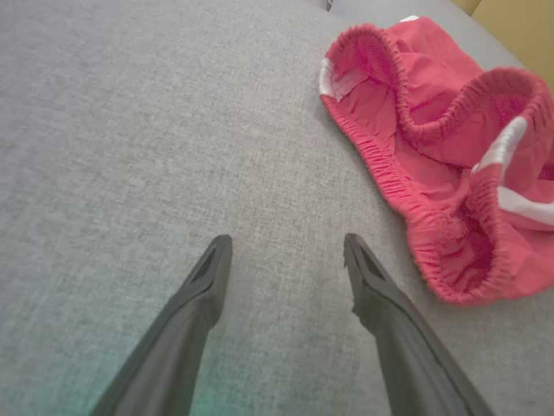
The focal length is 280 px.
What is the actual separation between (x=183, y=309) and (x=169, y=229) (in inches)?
1.63

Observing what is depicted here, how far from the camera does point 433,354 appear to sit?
0.059 metres

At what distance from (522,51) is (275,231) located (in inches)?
49.41

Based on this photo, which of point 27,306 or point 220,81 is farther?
point 220,81

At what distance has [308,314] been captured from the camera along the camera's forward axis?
102 millimetres

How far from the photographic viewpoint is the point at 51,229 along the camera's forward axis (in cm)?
9.5

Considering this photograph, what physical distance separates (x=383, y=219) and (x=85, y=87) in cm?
15.0

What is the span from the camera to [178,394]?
0.059 meters

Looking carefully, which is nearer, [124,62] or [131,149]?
[131,149]

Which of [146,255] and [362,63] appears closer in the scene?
[146,255]

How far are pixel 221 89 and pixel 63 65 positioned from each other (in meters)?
0.074

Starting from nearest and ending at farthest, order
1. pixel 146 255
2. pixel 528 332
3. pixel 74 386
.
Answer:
pixel 74 386 → pixel 146 255 → pixel 528 332

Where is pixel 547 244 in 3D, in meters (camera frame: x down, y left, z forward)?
(0.019, -0.148, 0.144)

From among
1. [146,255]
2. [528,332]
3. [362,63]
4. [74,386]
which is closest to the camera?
[74,386]

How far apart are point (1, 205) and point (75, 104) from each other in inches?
2.09

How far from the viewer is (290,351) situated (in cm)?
9.5

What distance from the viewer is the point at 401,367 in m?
0.061

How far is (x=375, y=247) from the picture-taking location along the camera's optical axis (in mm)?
125

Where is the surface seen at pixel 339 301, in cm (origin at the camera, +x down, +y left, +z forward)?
(3.7, -2.4, 10.8)

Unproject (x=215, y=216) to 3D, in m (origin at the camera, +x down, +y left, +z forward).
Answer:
(0.004, 0.024, 0.112)

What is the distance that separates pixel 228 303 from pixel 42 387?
0.181ft

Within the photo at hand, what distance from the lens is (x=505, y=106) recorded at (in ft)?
0.404

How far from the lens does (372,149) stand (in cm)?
14.7
